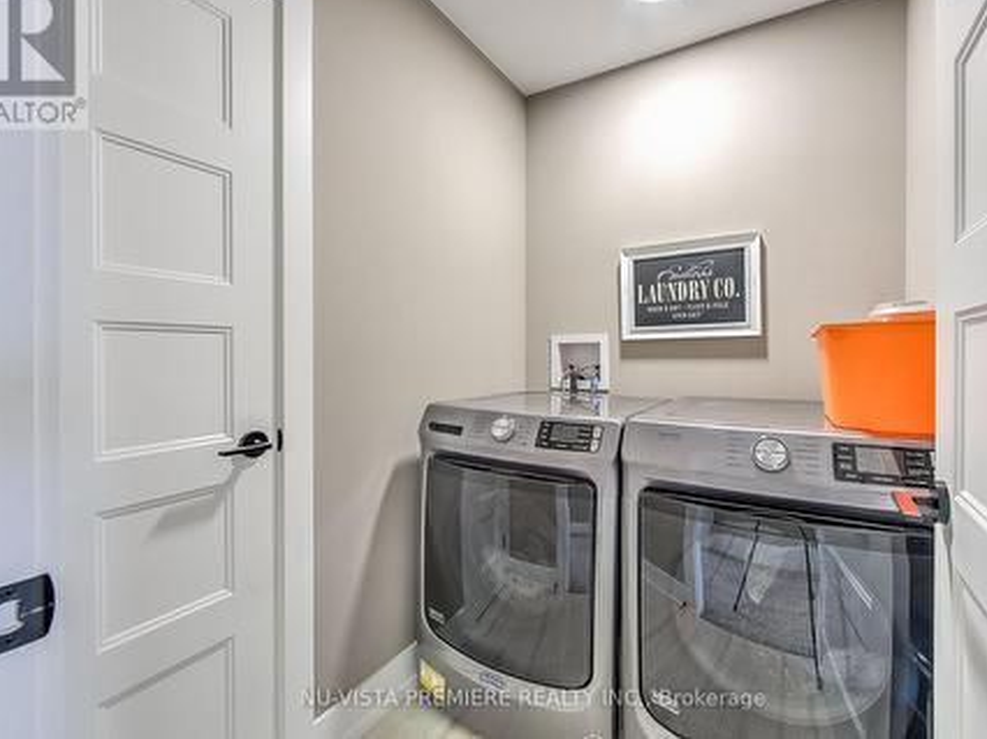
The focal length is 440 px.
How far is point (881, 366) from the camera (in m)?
0.946
